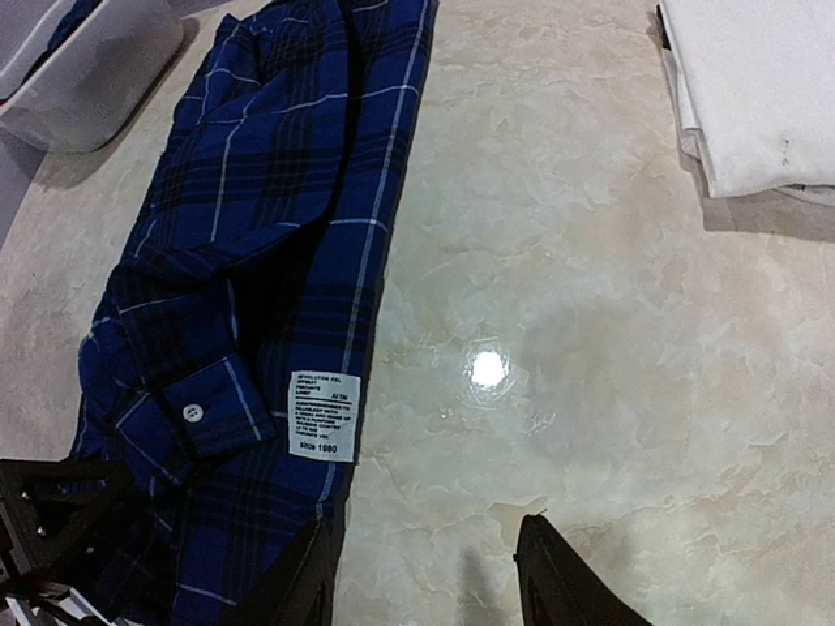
A stop to keep the white button at pixel (192, 414) from being dragged toward the gripper should go on which side of the white button at pixel (192, 414), left or right, in the camera's view?
Answer:
Right
If this image is rotated 90 degrees clockwise, would the white button at pixel (192, 414) end up above or below the gripper?
Answer:
Above
